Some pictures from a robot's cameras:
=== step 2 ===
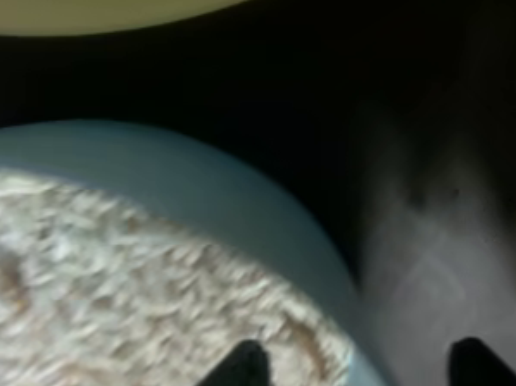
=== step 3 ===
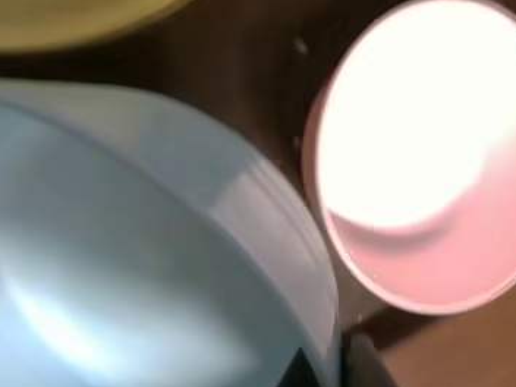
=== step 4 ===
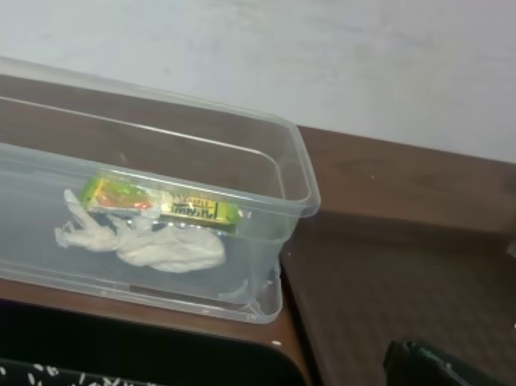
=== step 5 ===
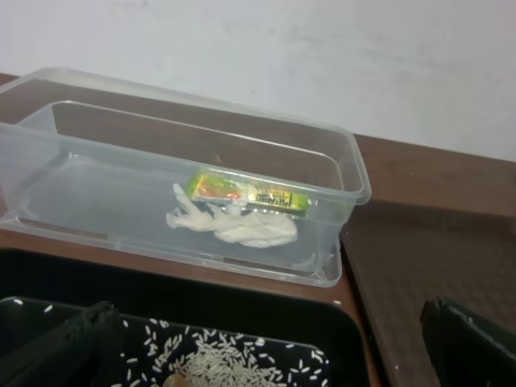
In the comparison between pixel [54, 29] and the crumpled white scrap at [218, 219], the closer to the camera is the crumpled white scrap at [218, 219].
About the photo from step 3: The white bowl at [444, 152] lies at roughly 8.6 in from the camera.
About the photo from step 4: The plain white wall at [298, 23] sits 22.4 in from the camera.
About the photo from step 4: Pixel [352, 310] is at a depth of 14.1 in.
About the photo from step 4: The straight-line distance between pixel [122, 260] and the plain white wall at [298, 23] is 15.7 in.
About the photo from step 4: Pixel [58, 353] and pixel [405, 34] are 21.6 in apart.
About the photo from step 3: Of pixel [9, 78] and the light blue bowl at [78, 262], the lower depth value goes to the light blue bowl at [78, 262].
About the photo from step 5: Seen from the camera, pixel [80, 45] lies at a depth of 21.1 in.
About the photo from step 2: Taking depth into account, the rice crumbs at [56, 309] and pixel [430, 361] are 3.2 in apart.
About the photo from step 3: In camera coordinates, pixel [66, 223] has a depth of 5.4 in.
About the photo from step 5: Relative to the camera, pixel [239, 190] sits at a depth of 10.6 in.
